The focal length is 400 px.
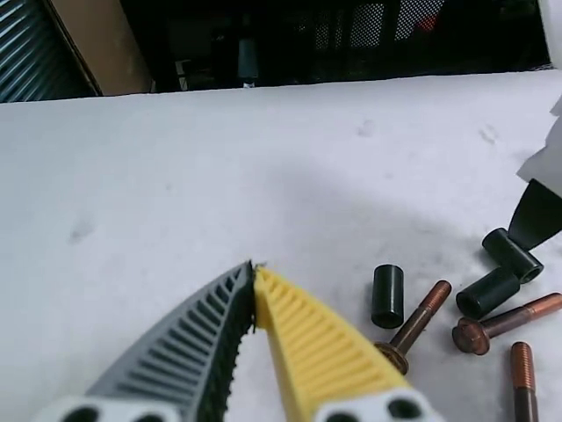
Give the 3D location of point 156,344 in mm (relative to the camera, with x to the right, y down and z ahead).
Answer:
(-30, 32, 94)

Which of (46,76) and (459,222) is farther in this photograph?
(46,76)

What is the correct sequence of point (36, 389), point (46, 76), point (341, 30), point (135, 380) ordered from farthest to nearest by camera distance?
point (46, 76), point (341, 30), point (36, 389), point (135, 380)

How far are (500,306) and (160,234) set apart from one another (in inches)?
8.85

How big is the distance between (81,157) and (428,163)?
1.000ft

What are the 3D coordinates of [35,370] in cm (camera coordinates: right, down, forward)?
(-13.4, 8.7, 21.5)

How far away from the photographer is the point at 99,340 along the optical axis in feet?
0.743

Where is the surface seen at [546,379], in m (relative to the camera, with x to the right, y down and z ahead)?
(0.135, 0.086, 0.202)

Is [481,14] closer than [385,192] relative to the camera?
No

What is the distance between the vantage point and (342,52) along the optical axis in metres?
0.716

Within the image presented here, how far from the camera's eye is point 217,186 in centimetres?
32.1

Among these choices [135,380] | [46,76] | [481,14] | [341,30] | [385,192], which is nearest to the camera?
[135,380]

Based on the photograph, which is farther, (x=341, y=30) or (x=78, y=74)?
(x=78, y=74)

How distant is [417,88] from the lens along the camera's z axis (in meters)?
0.419

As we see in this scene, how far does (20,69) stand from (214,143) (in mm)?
738

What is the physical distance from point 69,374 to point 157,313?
5.3 cm

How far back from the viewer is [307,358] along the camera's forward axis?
93mm

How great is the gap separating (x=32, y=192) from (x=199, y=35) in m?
1.078

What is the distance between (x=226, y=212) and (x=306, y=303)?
0.638ft

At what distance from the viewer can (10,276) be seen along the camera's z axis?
263mm

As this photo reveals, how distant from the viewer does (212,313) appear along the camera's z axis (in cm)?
10.4

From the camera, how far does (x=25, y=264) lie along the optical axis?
27.0 cm

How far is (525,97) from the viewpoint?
0.397 m
